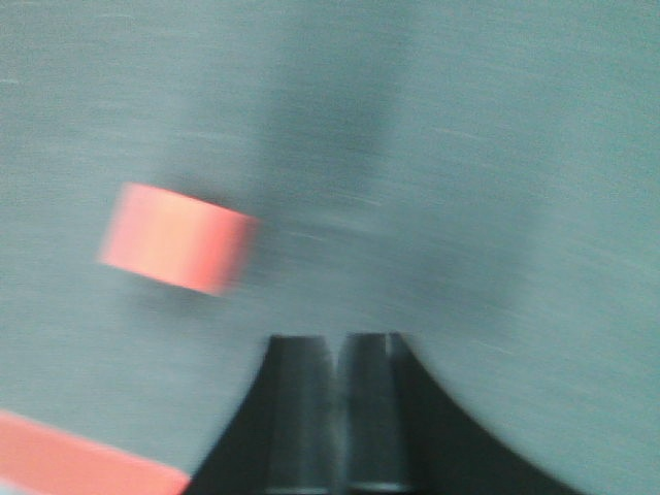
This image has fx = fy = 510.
**Please compare the surface at 93,465 and the surface at 454,444 and say which is nearer to the camera.**
The surface at 454,444 is closer.

**Along the viewing direction, how far away is the surface at 475,47 in inches?**
Roughly 9.1 in.

**Any idea how far the surface at 454,444 is from the surface at 241,164 in inches?**
Close to 6.8 in.

**Is the surface at 285,211 less than 20 in out from the lens? Reply YES or NO.**
YES

**I'd like to know the distance between the surface at 93,465 and the surface at 454,270. [inches]**
My estimate is 7.2 in.

